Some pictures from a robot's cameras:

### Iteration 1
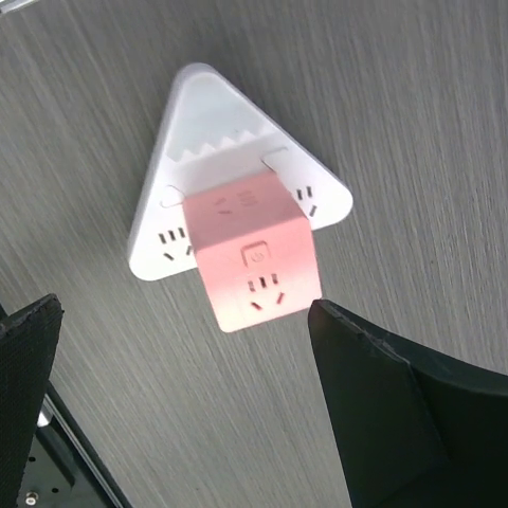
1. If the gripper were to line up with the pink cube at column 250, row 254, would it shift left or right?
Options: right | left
right

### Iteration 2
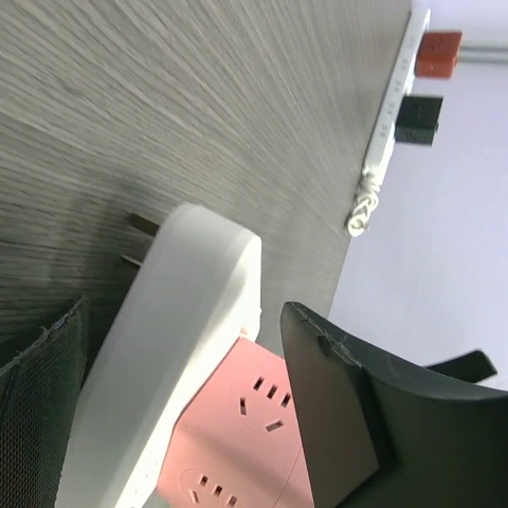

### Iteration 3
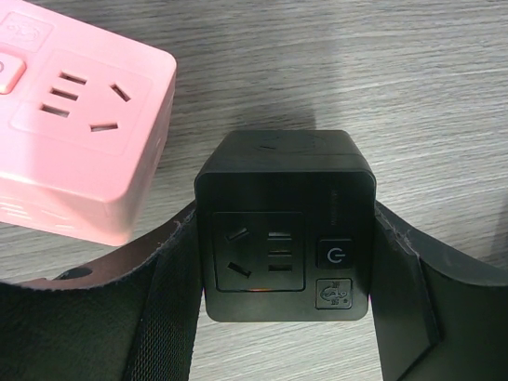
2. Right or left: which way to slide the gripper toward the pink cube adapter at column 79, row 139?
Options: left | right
left
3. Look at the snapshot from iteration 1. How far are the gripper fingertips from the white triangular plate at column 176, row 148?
5 in.
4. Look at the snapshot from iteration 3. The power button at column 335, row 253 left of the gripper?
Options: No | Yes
No
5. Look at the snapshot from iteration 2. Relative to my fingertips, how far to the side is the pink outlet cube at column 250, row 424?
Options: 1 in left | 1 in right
1 in right
